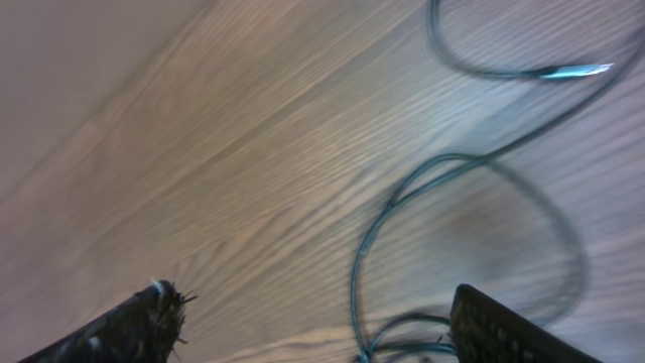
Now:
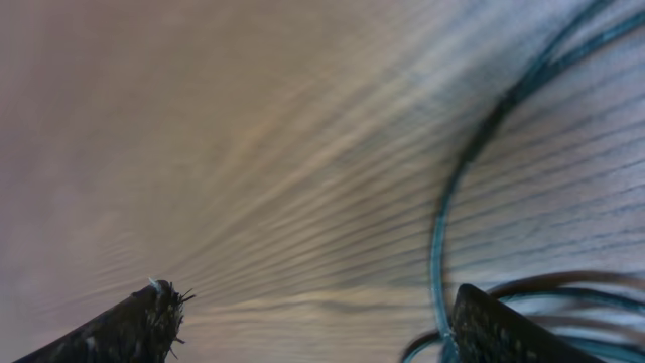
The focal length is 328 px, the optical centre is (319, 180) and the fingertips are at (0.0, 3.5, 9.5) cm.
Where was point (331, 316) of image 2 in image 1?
[297, 353]
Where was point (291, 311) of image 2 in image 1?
[272, 353]
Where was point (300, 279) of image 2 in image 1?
[277, 329]
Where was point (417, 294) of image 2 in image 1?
[346, 331]
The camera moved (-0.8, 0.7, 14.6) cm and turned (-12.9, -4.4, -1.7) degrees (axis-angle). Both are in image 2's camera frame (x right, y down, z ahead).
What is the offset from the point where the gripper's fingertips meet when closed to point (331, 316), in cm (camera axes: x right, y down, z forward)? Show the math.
Same point in image 1: (297, 353)
Lens distortion: small
With the camera's turn undone = (297, 353) rotated by (12.9, 4.4, 1.7) degrees = (319, 267)
Parallax in y = 267 − 316 = -49 px
Pixels from centre = 267 − 180 = 87 px
Depth = (focal length × move down − pixels from centre × move ahead) / parallax = (328 × 0.7 − 87 × 14.6) / (-49) = (229.6 − 1270.2) / (-49) = -1040.6 / (-49) = 21.2 cm
Right of the camera = (x − centre x) × depth / focal length = (331 − 319) × 21.2 / 328 = 0.8 cm
Down from the camera = (y − centre y) × depth / focal length = (316 − 180) × 21.2 / 328 = 8.8 cm
Offset = (right, down, depth) − fingertips = (0.8, 8.8, 21.2) − (0.0, 3.5, 9.5) = (0.8, 5.3, 11.7) cm
Between the fingers? no
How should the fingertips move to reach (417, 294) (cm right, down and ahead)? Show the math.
Same point in image 1: (346, 331)
Lens distortion: small
With the camera's turn undone = (346, 331) rotated by (12.9, 4.4, 1.7) degrees = (366, 251)
Parallax in x = 366 − 417 = -51 px
Pixels from centre = 366 − 319 = 47 px
Depth = (focal length × move right − pixels from centre × move ahead) / parallax = (328 × (-0.8) − 47 × 14.6) / (-51) = (-262.4 − 686.2) / (-51) = -948.6 / (-51) = 18.6 cm
Right of the camera = (x − centre x) × depth / focal length = (417 − 319) × 18.6 / 328 = 5.6 cm
Down from the camera = (y − centre y) × depth / focal length = (294 − 180) × 18.6 / 328 = 6.5 cm
Offset = (right, down, depth) − fingertips = (5.6, 6.5, 18.6) − (0.0, 3.5, 9.5) = (5.6, 3.0, 9.1) cm
Between the fingers? no
